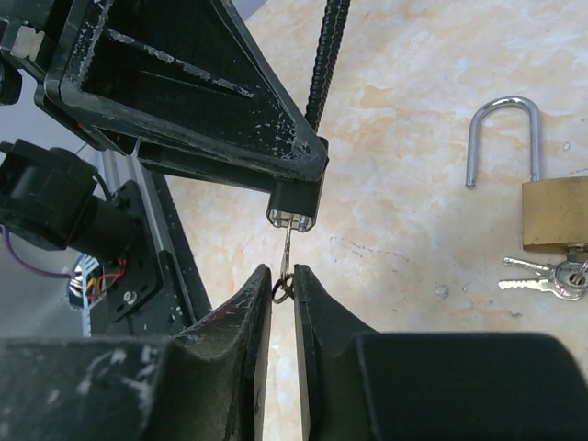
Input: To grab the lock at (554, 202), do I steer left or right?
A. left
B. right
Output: B.
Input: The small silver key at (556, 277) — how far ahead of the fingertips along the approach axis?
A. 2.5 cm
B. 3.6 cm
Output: A.
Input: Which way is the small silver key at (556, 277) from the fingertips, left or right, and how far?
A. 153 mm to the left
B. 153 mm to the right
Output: B.
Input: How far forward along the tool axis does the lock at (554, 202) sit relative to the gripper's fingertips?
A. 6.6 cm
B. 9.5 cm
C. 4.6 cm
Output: A.
